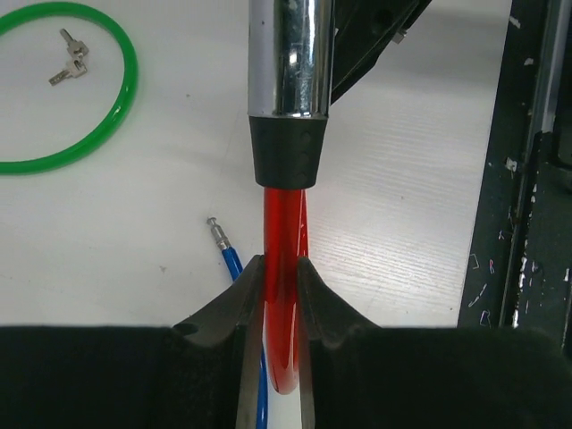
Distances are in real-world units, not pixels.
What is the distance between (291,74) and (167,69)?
0.301 m

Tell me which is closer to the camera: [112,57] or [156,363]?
[156,363]

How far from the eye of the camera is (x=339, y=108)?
335mm

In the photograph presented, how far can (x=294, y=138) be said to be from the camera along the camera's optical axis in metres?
0.107

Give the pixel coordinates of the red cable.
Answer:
[281,224]

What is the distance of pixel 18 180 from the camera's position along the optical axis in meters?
0.341

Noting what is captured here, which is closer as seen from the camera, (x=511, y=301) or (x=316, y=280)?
(x=316, y=280)

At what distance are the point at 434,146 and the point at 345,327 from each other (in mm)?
292

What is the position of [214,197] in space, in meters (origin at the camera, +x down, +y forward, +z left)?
(-0.021, 0.327, 0.069)

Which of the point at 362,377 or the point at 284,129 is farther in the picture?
the point at 284,129

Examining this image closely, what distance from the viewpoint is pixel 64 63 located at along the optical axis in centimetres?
36.0

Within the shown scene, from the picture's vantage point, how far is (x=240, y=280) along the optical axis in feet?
0.366

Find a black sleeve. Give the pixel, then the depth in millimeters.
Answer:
(286, 152), 109 millimeters

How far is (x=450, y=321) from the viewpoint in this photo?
0.978ft

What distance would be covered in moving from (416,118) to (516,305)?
0.618 ft

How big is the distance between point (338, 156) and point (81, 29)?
30.6cm

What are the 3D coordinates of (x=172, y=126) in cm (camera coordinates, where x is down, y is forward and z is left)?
(-9.2, 34.1, 11.5)

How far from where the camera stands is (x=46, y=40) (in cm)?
36.6

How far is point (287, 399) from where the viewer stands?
0.968ft
